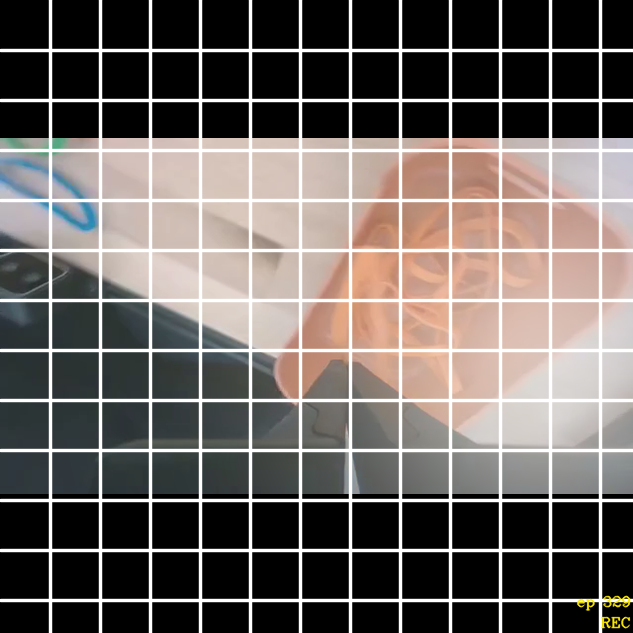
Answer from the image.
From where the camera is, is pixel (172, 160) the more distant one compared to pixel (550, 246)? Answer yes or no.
Yes.
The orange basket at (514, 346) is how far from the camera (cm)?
15.4 cm.
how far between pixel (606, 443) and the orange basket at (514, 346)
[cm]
13.1 cm.
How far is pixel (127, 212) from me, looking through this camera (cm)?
21.9 cm.
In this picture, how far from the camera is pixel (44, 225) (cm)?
24.2 cm.
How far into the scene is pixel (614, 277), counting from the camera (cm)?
11.7 cm.
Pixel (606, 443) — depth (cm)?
21.0 cm.
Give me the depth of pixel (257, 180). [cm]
18.7 cm.
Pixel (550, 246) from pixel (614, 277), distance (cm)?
3.9 cm.
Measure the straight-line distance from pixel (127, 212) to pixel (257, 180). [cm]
10.2 cm.
